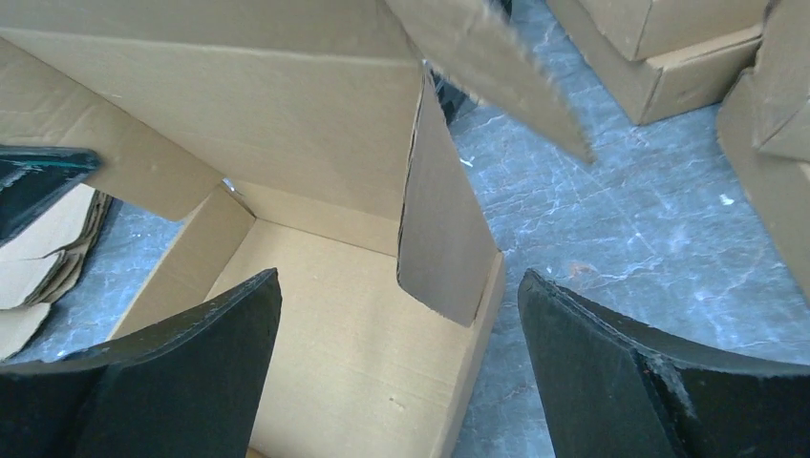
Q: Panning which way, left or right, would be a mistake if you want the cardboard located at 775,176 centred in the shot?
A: left
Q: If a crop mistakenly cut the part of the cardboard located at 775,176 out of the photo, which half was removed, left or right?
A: right
